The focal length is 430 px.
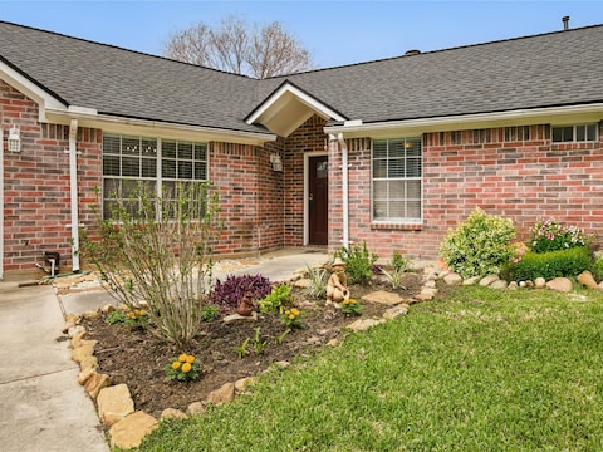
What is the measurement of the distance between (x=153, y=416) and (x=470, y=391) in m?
2.03

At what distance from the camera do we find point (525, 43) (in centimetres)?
1019

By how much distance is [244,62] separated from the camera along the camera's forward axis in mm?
24281

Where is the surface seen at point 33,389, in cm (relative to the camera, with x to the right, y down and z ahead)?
(-192, 117, 302)

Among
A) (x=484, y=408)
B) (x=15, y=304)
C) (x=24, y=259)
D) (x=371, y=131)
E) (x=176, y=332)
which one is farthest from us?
(x=371, y=131)

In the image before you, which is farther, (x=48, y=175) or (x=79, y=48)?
(x=79, y=48)

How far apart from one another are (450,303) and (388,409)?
2805 mm

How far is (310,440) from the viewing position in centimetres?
231

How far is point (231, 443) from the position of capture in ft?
7.49

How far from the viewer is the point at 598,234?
23.4ft

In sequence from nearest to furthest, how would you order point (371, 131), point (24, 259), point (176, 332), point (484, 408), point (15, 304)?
point (484, 408), point (176, 332), point (15, 304), point (24, 259), point (371, 131)

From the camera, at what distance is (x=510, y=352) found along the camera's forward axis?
136 inches

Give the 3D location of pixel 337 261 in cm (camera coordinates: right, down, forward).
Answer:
(57, 57, 679)

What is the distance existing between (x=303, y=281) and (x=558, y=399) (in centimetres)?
379

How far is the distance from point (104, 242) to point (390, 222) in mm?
6267

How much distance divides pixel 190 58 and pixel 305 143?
1662 cm

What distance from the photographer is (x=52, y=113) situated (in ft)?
22.8

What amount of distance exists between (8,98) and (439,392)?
7.60 metres

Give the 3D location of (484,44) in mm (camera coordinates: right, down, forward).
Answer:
(4582, -4556, 10774)

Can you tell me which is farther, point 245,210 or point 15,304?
point 245,210

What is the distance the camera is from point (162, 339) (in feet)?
11.8

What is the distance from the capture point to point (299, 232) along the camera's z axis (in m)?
11.2

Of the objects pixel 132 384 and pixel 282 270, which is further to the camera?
pixel 282 270
